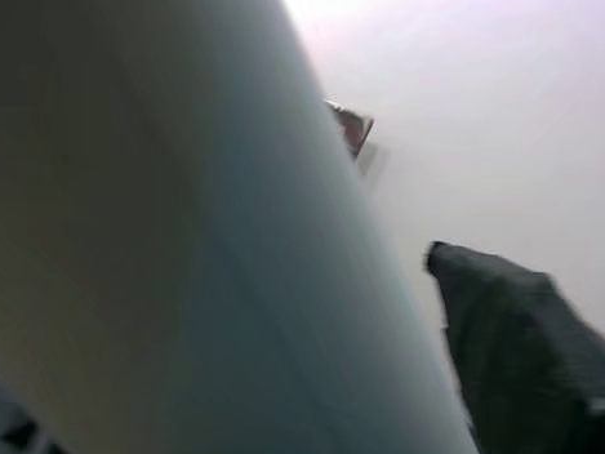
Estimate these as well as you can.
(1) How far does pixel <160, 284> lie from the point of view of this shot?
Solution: 0.049 m
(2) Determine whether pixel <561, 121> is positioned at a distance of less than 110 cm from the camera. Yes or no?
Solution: Yes
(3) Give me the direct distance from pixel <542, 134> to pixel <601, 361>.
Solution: 0.864 m
